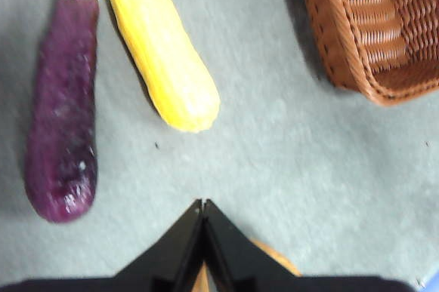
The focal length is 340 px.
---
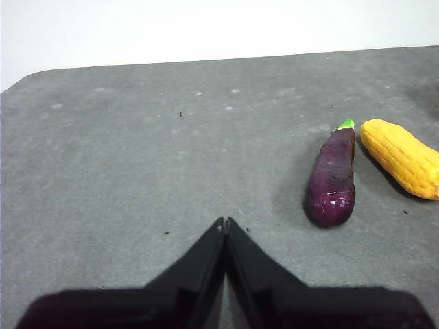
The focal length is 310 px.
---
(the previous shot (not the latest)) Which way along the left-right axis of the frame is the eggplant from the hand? left
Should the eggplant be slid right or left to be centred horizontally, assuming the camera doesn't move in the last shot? left
